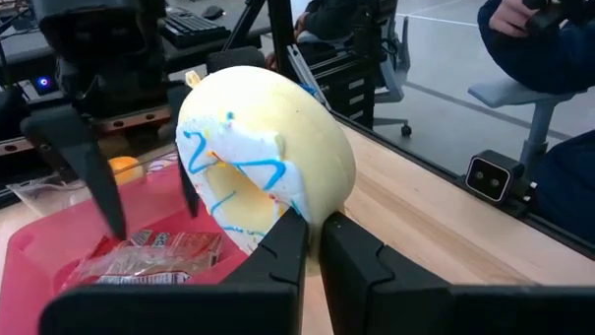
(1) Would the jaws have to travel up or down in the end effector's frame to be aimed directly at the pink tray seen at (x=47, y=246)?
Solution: Shift down.
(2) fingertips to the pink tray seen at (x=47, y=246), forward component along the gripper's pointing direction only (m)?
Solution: Still 0.206 metres.
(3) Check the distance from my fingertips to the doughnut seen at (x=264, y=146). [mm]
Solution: My estimate: 34 millimetres.
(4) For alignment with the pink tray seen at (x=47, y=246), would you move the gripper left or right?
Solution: My answer: left.
